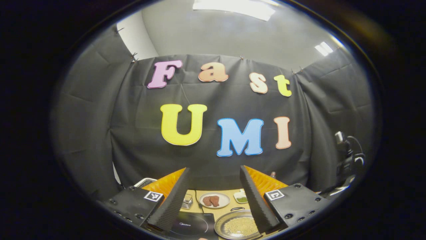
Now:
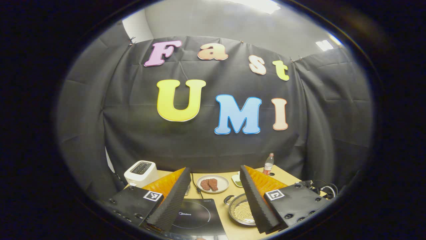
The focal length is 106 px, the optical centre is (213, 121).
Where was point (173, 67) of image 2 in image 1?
[175, 90]
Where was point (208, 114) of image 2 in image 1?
[211, 138]
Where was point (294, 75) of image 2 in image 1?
[296, 88]
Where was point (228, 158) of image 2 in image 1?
[230, 177]
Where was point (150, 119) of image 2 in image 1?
[155, 141]
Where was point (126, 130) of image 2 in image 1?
[133, 150]
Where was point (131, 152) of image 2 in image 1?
[137, 169]
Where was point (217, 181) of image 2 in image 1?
[219, 197]
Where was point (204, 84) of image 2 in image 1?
[205, 108]
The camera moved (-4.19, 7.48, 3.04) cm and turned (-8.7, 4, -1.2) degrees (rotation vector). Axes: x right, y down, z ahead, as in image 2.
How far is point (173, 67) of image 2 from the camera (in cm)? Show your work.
In image 1: (175, 90)
Lens distortion: too large to triangulate
Depth by eye ~ 71.0 cm
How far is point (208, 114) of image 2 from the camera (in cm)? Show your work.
In image 1: (211, 138)
Lens distortion: small
Corrected for the turn = (211, 138) rotated by (8.7, -4, 1.2) degrees = (203, 122)
Parallax in y = 122 - 114 = 8 px, too small to triangulate
Depth by eye ~ 74.6 cm
